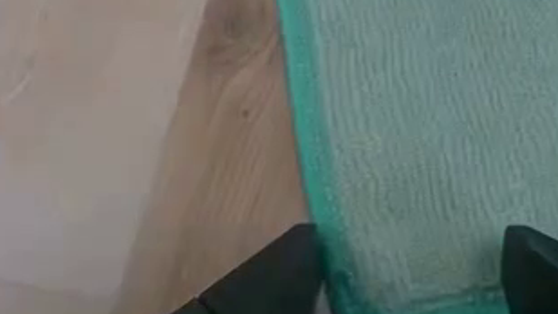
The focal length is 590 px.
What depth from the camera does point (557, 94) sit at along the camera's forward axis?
119 mm

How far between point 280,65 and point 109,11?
3.8 cm

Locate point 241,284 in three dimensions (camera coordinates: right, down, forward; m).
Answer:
(-0.005, 0.017, 0.079)

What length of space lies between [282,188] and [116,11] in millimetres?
53

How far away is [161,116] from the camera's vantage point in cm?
11.9

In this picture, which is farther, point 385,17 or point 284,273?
point 385,17

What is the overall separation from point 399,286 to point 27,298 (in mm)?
65

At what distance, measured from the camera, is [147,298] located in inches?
4.19

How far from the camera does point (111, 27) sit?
0.415ft

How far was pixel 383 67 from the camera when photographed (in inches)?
4.81

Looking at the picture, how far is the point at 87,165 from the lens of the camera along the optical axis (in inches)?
4.55

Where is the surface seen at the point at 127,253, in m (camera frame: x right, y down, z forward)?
(-0.027, 0.017, 0.109)

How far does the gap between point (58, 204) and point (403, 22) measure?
0.079 metres

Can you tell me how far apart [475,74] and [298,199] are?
0.154 ft

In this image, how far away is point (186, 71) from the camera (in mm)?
123

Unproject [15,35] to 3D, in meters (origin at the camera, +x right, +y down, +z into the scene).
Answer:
(-0.053, -0.025, 0.126)

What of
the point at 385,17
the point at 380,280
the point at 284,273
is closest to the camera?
the point at 284,273

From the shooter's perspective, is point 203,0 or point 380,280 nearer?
point 380,280

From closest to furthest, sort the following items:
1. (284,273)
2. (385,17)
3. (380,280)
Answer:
1. (284,273)
2. (380,280)
3. (385,17)

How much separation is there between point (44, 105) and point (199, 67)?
0.100 ft

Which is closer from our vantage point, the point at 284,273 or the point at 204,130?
the point at 284,273

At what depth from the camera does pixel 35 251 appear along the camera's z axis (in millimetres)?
110

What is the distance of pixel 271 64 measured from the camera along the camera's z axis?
0.123m
